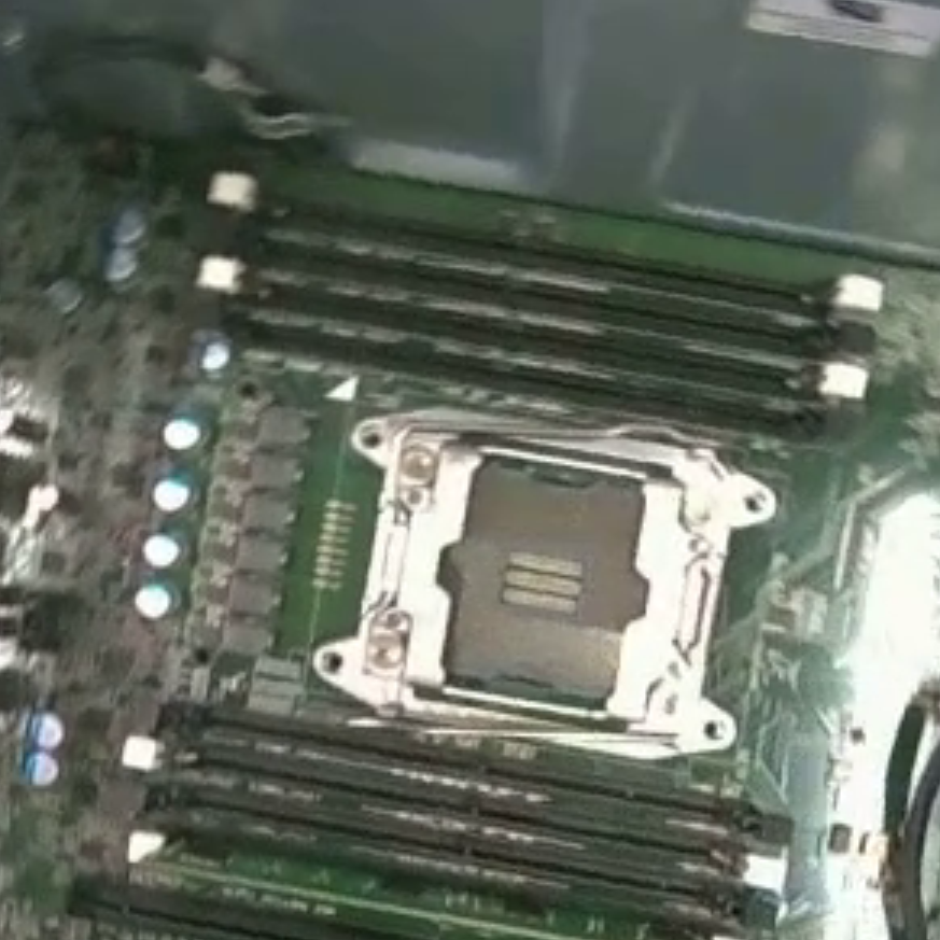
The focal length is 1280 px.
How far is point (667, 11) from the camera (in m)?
0.198
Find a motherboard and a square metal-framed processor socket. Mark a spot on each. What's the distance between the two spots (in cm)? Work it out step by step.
Motherboard: pixel (479, 573), depth ≈ 30.9 cm
Square metal-framed processor socket: pixel (550, 557), depth ≈ 30.9 cm
Difference in the image plane ≈ 1.8 cm
Depth difference = 30.9 - 30.9 = 0.0 cm
Distance = sqrt(difference in the image plane^2 + depth difference^2) = sqrt(1.8^2 + 0.0^2) = 1.8 cm
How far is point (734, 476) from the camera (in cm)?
30.7
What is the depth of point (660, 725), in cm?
30.8
